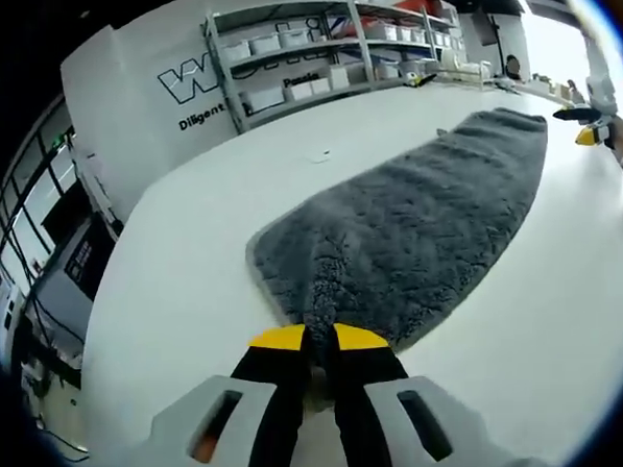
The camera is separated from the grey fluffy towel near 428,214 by 6.7 inches.
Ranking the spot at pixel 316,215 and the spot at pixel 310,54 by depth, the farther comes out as the spot at pixel 310,54.
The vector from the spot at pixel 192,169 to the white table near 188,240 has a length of 17.8 inches.
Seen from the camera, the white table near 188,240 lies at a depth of 10.4 inches.
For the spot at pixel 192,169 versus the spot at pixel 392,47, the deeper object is the spot at pixel 392,47.
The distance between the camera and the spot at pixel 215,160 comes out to 23.1 inches.
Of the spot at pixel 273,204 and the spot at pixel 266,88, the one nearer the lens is the spot at pixel 273,204.
